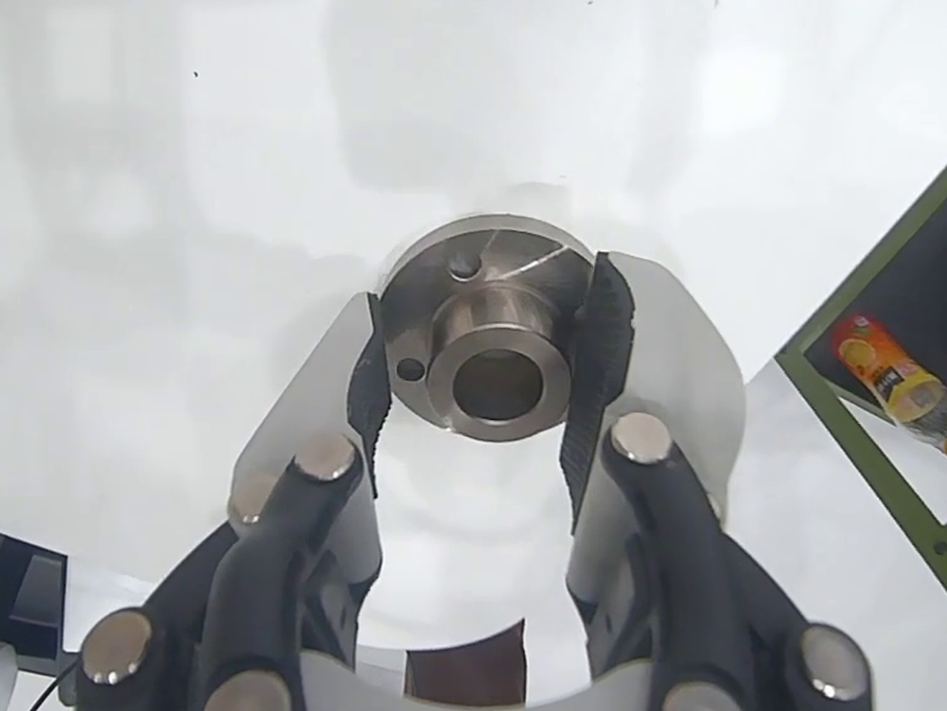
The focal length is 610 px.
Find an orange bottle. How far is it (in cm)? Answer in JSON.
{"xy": [897, 383], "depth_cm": 65.3}
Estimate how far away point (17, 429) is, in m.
0.161
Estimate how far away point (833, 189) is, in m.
0.124
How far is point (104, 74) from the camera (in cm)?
11.5
